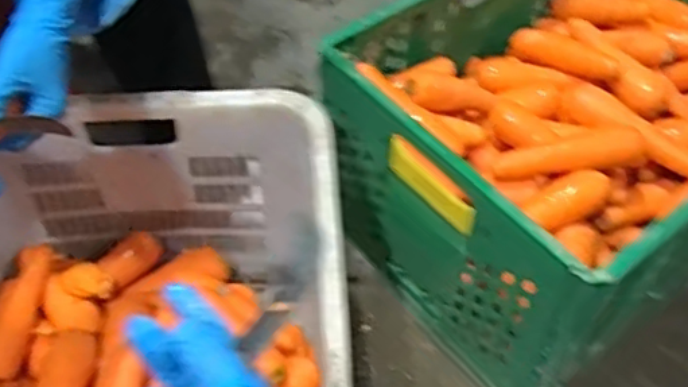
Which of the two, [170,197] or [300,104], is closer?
[300,104]

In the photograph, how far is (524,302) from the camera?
764 millimetres

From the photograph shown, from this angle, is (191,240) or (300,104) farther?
(191,240)

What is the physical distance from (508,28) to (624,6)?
0.531ft

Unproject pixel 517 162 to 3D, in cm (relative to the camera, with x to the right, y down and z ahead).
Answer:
(19.5, -3.6, 86.4)

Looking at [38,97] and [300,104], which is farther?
[300,104]

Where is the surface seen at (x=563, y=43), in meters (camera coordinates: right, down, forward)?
(0.295, -0.203, 1.022)

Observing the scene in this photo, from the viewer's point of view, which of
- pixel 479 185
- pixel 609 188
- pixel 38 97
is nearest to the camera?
pixel 38 97

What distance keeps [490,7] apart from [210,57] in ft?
1.61

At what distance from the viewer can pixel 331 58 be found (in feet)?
2.72

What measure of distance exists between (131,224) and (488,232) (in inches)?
17.93

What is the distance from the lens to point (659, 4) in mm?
1136

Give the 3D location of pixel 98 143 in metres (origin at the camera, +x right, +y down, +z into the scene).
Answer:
(-0.274, -0.056, 0.834)

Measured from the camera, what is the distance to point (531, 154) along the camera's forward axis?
0.86 meters

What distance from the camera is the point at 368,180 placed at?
2.966 feet

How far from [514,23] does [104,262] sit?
67.4cm

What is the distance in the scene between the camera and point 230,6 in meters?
1.38

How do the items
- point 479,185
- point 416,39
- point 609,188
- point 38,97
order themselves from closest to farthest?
1. point 38,97
2. point 479,185
3. point 609,188
4. point 416,39

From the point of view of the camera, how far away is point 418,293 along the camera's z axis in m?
0.96

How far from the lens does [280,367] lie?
0.77 metres

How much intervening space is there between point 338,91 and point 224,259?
27.4 centimetres

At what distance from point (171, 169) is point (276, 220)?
0.505 ft

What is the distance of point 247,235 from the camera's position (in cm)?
96.9
